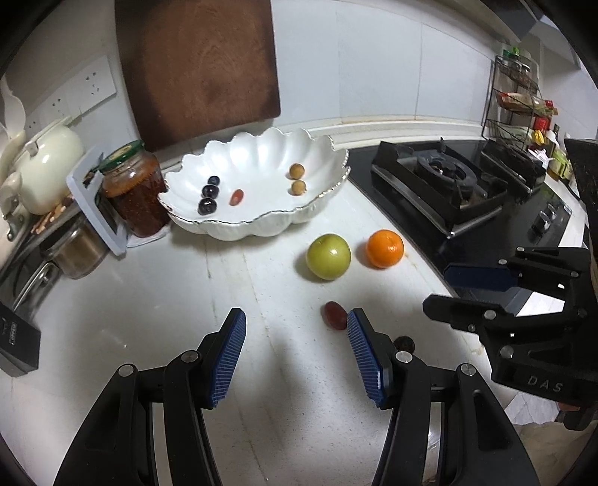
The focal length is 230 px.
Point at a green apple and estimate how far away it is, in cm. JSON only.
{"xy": [329, 254], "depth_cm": 22.5}
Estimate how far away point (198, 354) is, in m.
0.077
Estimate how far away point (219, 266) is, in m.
0.277
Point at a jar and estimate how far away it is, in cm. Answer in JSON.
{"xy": [133, 181], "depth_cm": 25.3}
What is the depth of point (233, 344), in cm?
9.6
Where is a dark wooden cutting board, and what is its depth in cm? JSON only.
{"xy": [212, 71], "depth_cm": 27.7}
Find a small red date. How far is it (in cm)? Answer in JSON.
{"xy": [237, 196], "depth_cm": 33.5}
